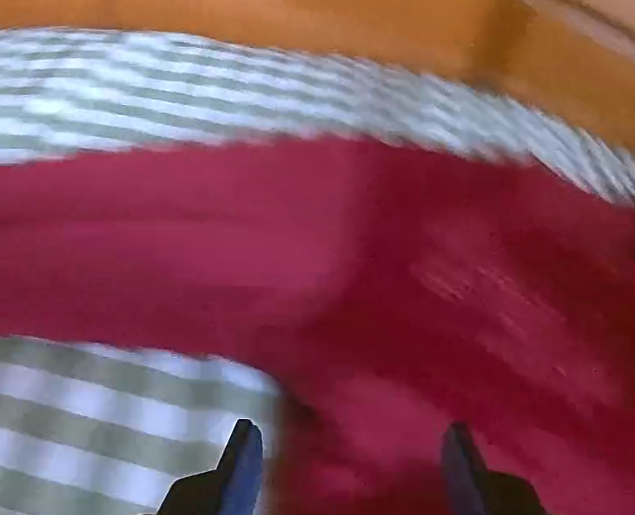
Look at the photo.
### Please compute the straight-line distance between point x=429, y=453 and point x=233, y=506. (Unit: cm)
Looks like 12.0 cm.

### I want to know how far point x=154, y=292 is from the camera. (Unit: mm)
It's 221 mm away.

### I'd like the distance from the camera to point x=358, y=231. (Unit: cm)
I'd estimate 27.3 cm.

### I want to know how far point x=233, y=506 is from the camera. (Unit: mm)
86 mm from the camera.

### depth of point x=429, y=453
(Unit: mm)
Estimated at 186 mm.

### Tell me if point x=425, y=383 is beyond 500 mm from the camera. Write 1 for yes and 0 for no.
0

